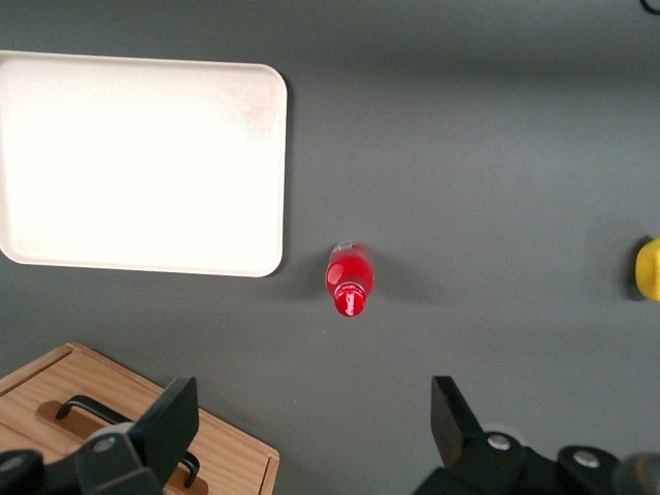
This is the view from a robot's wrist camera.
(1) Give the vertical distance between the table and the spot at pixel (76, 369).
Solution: Around 2.0 inches.
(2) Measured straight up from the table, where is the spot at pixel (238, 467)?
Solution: Around 2.6 inches.
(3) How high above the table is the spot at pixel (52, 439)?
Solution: Around 6.1 inches.
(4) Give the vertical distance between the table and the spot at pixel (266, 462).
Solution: Around 1.3 inches.
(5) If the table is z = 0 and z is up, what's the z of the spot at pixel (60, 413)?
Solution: Around 5.0 inches.
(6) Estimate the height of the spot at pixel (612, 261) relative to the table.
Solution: Around 0.0 inches.
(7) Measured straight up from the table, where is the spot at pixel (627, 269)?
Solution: Around 0.0 inches.
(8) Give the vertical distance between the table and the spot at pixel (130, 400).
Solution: Around 2.3 inches.
